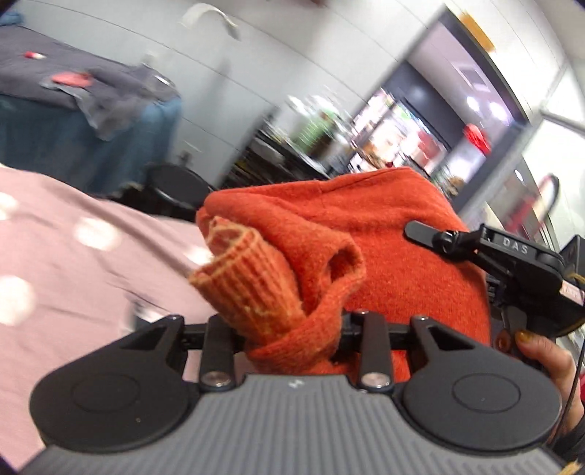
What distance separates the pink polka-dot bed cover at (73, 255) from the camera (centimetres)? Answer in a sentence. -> The range from the camera to the pink polka-dot bed cover at (73, 255) is 26.4 cm.
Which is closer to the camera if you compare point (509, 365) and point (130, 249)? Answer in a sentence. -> From the camera's viewpoint, the closer of point (509, 365) and point (130, 249) is point (509, 365).
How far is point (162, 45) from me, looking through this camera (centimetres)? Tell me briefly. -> The depth at point (162, 45) is 97.1 cm.
